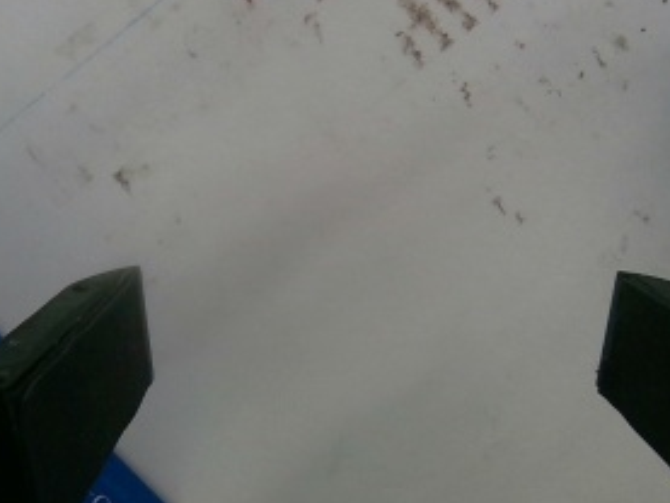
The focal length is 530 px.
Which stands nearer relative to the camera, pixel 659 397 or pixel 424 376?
pixel 659 397

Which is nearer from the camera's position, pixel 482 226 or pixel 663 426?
pixel 663 426

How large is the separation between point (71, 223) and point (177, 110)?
2.29 inches

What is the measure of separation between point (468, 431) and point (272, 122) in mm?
148

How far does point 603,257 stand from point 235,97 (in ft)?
0.518

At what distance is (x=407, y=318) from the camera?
0.210 meters

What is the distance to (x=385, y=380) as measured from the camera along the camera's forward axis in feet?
0.696

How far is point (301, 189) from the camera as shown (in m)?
0.199

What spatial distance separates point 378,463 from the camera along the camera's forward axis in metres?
0.216

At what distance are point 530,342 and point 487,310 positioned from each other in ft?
0.076

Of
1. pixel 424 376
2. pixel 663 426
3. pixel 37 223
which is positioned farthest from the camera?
pixel 424 376

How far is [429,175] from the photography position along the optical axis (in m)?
0.203

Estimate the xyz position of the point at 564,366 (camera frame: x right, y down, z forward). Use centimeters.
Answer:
(9.5, 4.8, 21.9)

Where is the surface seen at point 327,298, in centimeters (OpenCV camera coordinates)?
(-0.3, 1.8, 20.5)

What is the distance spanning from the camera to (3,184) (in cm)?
18.9

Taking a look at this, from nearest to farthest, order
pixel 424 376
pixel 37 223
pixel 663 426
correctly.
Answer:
pixel 663 426, pixel 37 223, pixel 424 376

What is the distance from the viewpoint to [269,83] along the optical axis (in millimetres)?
193

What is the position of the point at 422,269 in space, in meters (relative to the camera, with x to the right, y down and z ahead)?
(0.034, 0.007, 0.207)

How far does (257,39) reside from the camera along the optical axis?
19.1 cm

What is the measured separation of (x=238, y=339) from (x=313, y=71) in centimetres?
10.6

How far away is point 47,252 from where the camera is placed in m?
0.193

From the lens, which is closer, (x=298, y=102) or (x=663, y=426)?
(x=663, y=426)

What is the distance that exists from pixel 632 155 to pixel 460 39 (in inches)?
3.25
